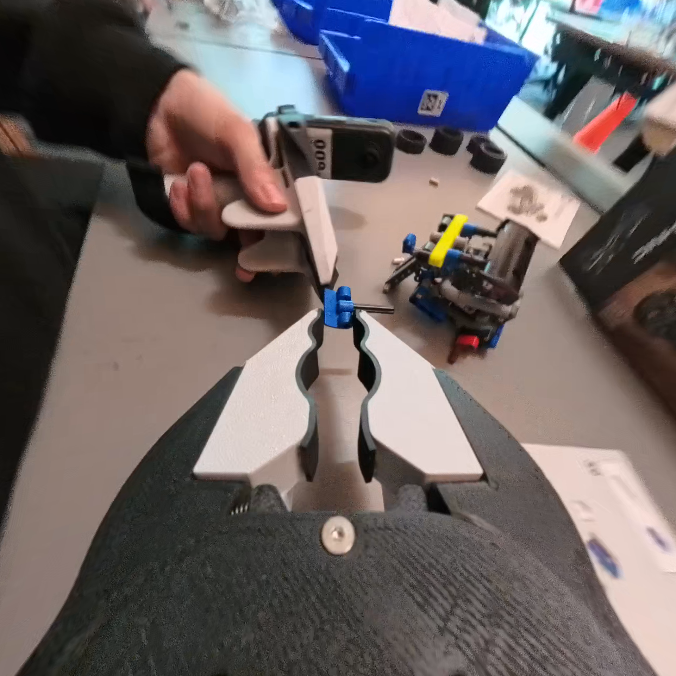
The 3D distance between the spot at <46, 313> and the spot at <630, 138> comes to 4.80m.
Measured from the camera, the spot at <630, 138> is 2.99m away.
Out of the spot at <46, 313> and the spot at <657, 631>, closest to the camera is the spot at <657, 631>.
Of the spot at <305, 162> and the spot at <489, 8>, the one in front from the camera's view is the spot at <305, 162>.
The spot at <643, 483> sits 0.18m from the camera.
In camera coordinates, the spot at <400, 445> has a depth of 0.07m.
